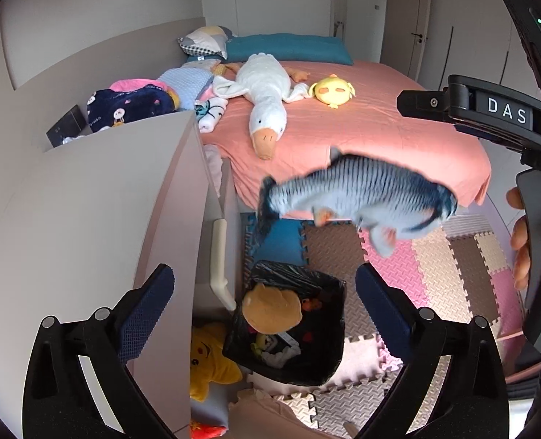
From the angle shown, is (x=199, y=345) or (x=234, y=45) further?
(x=234, y=45)

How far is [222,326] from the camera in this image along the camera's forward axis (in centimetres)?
78.2

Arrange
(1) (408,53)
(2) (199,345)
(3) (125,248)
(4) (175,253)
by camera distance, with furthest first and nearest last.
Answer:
(1) (408,53)
(2) (199,345)
(4) (175,253)
(3) (125,248)

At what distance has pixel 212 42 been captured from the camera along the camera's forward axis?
1288 millimetres

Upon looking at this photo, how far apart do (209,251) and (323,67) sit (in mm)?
1601

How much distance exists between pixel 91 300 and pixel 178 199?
182 millimetres

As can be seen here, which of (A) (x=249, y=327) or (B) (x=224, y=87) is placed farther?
(B) (x=224, y=87)

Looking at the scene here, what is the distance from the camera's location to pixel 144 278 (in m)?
0.185

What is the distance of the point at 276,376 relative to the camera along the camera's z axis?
0.535m

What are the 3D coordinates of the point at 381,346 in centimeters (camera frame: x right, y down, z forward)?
(45.5, 52.8, 73.2)

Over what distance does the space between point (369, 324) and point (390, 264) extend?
308 millimetres

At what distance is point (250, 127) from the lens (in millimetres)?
732

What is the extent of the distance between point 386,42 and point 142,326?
3592 millimetres

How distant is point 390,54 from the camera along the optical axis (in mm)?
2090

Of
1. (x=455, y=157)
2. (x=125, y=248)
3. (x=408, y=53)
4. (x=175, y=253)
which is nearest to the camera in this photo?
(x=125, y=248)

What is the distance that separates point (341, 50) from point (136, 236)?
206.1cm

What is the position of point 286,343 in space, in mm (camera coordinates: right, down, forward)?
(59, 460, 736)

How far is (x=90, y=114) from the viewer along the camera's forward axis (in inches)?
18.55

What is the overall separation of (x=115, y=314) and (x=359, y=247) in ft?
3.497

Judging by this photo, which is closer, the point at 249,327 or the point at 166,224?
the point at 166,224

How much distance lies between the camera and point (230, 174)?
78.3 cm

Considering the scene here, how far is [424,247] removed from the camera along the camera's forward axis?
981 mm

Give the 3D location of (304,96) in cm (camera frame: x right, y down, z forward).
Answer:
(16.9, -60.2, 97.7)
